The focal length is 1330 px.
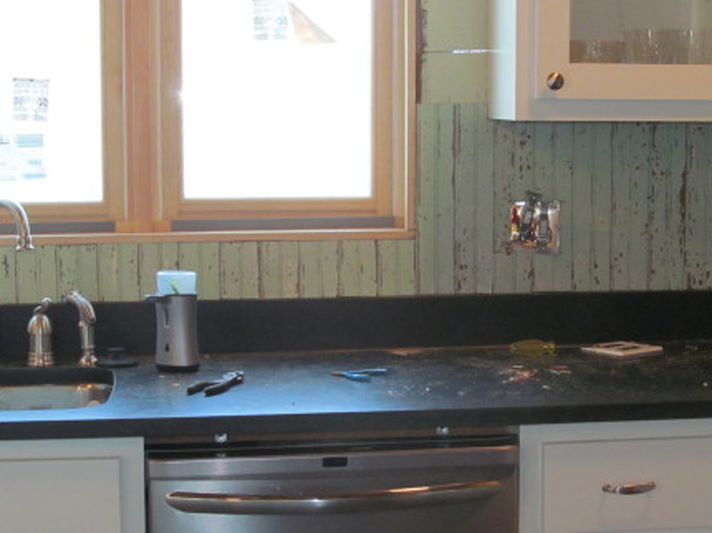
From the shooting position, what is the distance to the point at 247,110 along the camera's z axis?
3.09m

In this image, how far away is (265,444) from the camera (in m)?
2.34

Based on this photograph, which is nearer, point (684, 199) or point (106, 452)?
point (106, 452)

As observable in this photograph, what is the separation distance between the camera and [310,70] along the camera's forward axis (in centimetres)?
311

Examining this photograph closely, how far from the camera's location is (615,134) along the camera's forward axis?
3119 mm

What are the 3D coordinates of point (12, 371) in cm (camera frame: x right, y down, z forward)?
(-73, 22, 284)

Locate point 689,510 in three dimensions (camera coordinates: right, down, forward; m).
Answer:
(0.61, 0.45, 2.43)

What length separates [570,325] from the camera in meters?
3.11

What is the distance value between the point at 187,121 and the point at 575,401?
46.5 inches

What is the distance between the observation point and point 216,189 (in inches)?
122

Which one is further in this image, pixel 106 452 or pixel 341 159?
pixel 341 159

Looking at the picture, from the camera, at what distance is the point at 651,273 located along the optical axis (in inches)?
124

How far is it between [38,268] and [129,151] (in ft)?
1.11

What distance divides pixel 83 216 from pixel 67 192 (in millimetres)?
66

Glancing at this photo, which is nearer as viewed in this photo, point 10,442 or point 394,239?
point 10,442

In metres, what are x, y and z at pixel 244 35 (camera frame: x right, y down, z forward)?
(-0.26, -0.53, 3.08)

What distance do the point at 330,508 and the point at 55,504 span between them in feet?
1.56

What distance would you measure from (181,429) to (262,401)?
21cm

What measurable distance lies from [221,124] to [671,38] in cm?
102

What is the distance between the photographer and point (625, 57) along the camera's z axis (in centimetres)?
277

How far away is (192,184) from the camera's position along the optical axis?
309 centimetres
